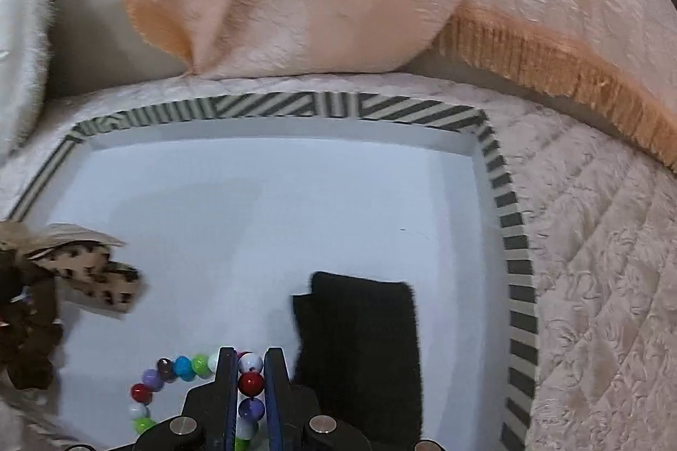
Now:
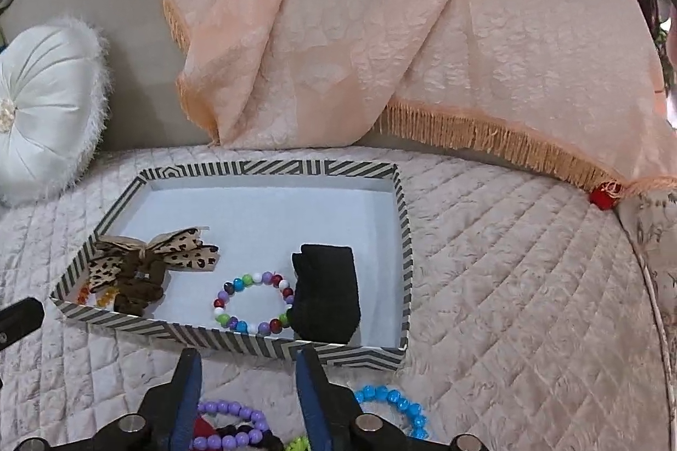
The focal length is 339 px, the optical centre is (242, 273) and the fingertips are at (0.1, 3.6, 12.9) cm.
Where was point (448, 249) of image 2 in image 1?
[565, 282]
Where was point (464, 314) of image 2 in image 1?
[577, 423]
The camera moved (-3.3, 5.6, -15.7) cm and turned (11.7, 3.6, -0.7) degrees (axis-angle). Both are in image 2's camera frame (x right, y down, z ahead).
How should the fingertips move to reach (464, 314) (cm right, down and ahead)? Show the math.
Match in image 1: (577, 423)
Lens distortion: too large to triangulate
Depth by eye ≈ 23.6 cm
Right of the camera ≈ 18.3 cm
Down from the camera ≈ 3.4 cm
From the fingertips = (right, down, depth) − fingertips = (18.3, 3.4, 23.6) − (0.1, 3.6, 12.9) = (18.2, -0.2, 10.7) cm
Between the fingers? no
